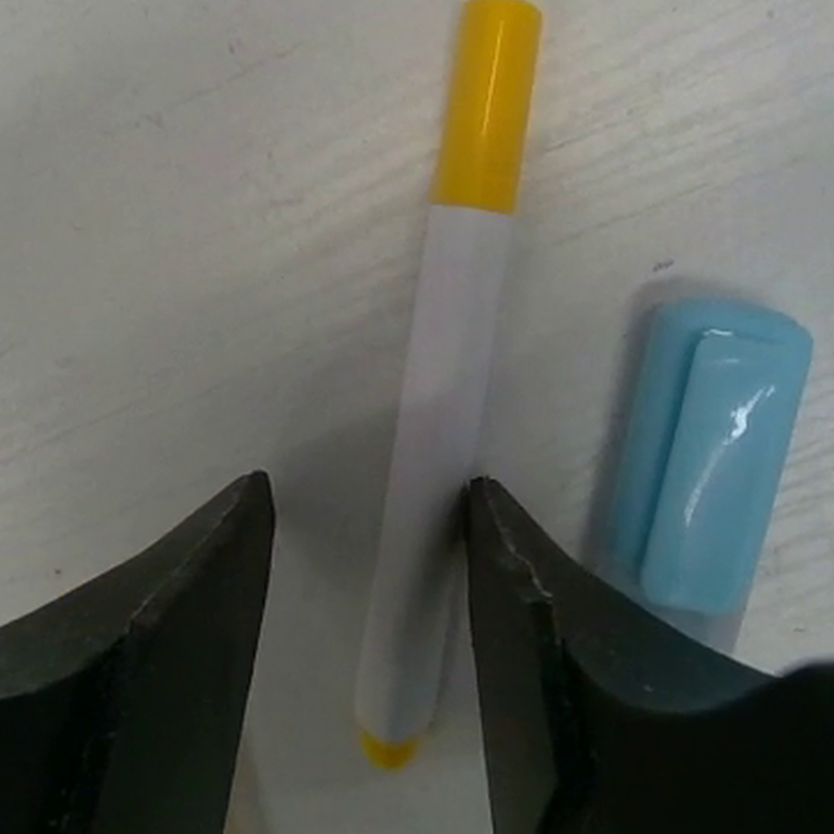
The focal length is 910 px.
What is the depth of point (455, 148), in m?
0.136
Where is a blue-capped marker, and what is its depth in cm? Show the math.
Location: (724, 365)
Edge pixels: (622, 449), (777, 487)
Apparent size = sqrt((777 - 622)**2 + (487 - 449)**2) = 160 px
Real size ~ 2.3 cm
Distance from the camera = focal length * real size / apparent size = 910 * 2.3 / 160 = 13.1 cm
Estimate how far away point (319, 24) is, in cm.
13.9
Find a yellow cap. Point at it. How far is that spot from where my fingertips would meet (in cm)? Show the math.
Where the fingertips would meet: at (367, 503), depth ~ 14.9 cm
Yellow cap: at (484, 125), depth ~ 13.3 cm
Ahead = object depth - fingertip depth = 13.3 - 14.9 = -1.6 cm
Right of the fingertips ~ 1.8 cm
Down from the fingertips ~ -5.8 cm
Straight-line distance = sqrt(ahead**2 + right**2 + down**2) = sqrt((-1.6)**2 + 1.8**2 + (-5.8)**2) = 6.3 cm
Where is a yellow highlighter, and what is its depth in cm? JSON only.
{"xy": [475, 192], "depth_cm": 13.6}
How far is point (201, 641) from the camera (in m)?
0.098
